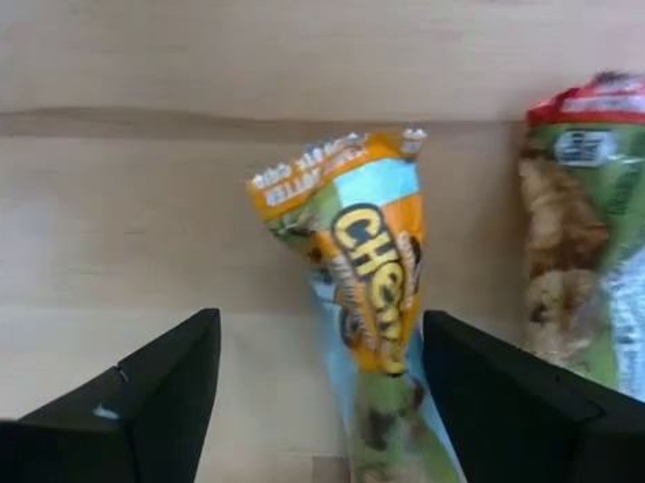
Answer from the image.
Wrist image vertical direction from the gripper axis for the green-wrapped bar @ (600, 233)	up
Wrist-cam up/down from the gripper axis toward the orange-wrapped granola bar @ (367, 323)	up
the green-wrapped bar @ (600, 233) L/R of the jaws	right
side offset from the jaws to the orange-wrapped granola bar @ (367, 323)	right 7 millimetres
